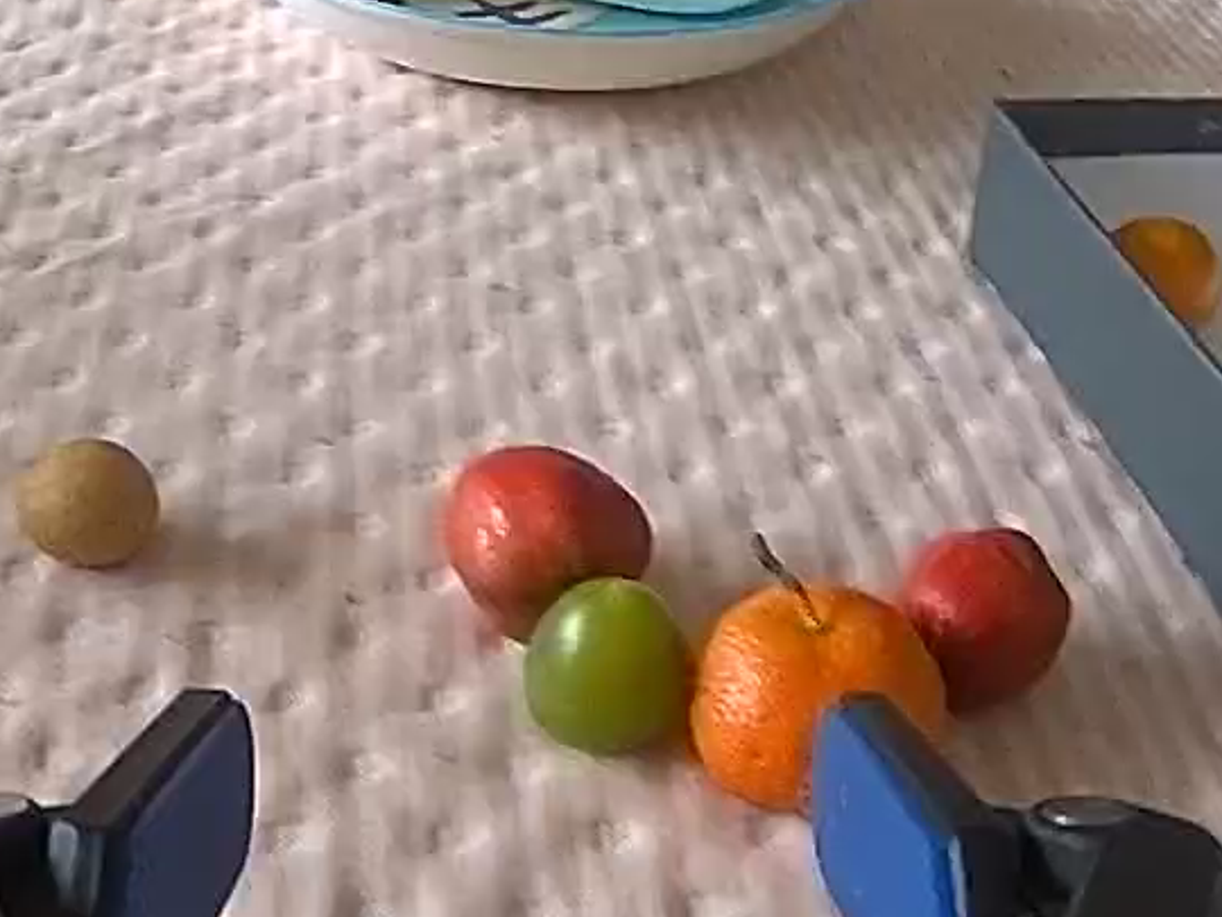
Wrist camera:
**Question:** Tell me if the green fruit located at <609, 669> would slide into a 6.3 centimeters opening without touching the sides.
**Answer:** yes

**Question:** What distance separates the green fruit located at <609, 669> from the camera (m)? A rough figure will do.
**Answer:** approx. 0.26 meters

